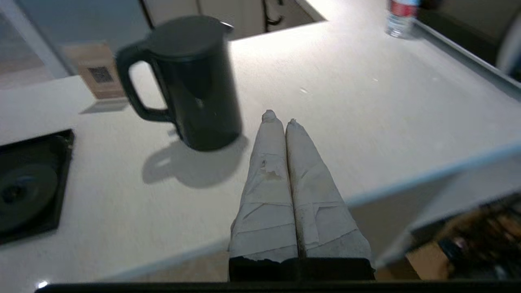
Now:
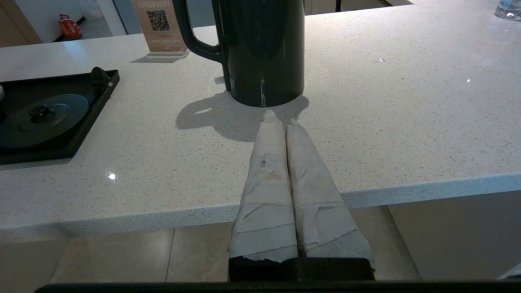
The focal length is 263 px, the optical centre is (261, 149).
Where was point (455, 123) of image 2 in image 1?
[355, 146]
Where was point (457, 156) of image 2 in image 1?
[356, 176]
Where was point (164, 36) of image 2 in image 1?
[108, 86]
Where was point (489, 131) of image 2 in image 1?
[376, 150]
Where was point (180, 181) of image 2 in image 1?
[160, 233]
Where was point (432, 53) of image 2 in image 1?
[340, 77]
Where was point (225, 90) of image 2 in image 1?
[178, 138]
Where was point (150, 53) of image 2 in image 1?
[97, 101]
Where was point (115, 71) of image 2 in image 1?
[70, 131]
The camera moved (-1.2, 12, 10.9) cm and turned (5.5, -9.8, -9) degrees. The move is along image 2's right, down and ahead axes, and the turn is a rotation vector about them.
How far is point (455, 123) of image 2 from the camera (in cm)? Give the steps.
Match in image 1: (355, 146)
Lens distortion: small
Corrected for the turn = (355, 146) rotated by (-5.5, 9.8, 9) degrees = (407, 192)
Shift in y = 192 - 123 = 69 px
Pixels from centre = 192 - 149 = 43 px
Depth = (focal length * move down - pixels from centre * move ahead) / shift = (263 * 12 - 43 * 10.9) / 69 = (3156 - 468.7) / 69 = 2687.3 / 69 = 38.9 cm
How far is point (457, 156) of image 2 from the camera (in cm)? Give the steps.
Match in image 1: (356, 176)
Lens distortion: small
Corrected for the turn = (356, 176) rotated by (-5.5, 9.8, 9) degrees = (405, 225)
Shift in y = 225 - 156 = 69 px
Pixels from centre = 225 - 149 = 76 px
Depth = (focal length * move down - pixels from centre * move ahead) / shift = (263 * 12 - 76 * 10.9) / 69 = (3156 - 828.4) / 69 = 2327.6 / 69 = 33.7 cm
